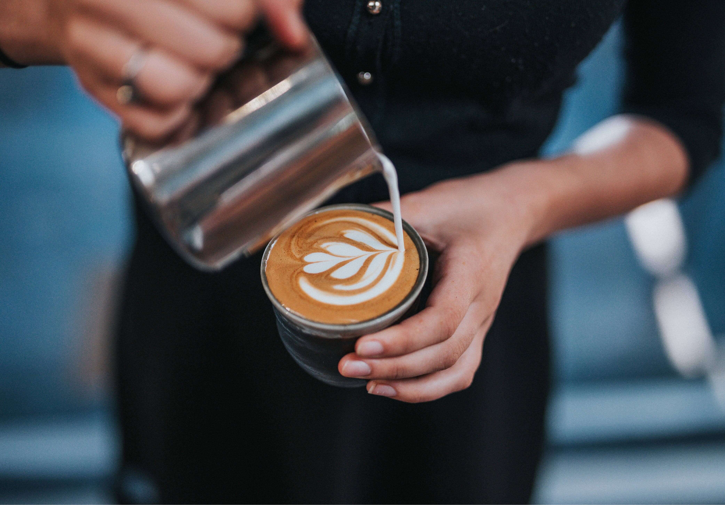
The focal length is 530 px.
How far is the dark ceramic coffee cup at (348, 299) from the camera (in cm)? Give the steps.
Edge pixels: (343, 204), (343, 387)
True size ≈ 27.5 cm
Apparent size = 387 - 204 = 183 px
Depth = focal length · true size / apparent size = 530 · 27.5 / 183 = 79.6 cm
